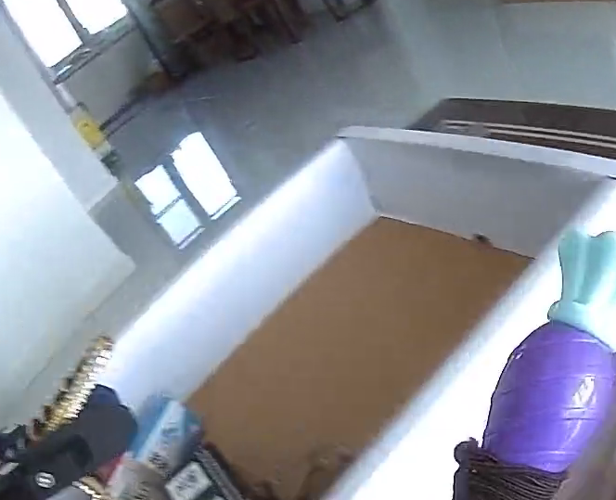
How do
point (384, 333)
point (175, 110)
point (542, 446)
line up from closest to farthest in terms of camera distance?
point (542, 446)
point (384, 333)
point (175, 110)

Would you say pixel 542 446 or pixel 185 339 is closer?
pixel 542 446

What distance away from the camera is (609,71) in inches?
69.47

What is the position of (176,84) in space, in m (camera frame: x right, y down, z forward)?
(-1.188, -1.471, 4.831)

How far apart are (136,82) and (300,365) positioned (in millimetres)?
4780

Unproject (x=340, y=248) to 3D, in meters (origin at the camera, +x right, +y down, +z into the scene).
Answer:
(0.034, -0.002, 0.600)

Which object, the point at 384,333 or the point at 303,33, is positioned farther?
the point at 303,33

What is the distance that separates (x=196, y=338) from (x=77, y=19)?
15.427 feet

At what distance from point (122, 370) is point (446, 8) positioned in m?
3.314

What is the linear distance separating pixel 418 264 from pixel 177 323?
8.94 inches

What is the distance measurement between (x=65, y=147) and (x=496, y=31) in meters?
2.431

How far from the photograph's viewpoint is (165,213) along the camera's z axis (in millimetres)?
2694

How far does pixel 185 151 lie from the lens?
333.8cm

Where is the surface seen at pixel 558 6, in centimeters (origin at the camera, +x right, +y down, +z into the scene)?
(117.6, -130.5, 253.8)

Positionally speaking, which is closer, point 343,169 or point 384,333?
point 384,333

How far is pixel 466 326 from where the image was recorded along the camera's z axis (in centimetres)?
43.0

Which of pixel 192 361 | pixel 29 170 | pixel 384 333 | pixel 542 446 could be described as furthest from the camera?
pixel 29 170

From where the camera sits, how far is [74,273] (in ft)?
7.028

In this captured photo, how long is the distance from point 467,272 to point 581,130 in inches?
9.67

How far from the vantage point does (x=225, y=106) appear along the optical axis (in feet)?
12.210

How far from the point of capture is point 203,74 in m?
4.675

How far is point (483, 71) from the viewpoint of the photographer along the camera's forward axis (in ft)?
7.221

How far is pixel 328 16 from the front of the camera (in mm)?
4194
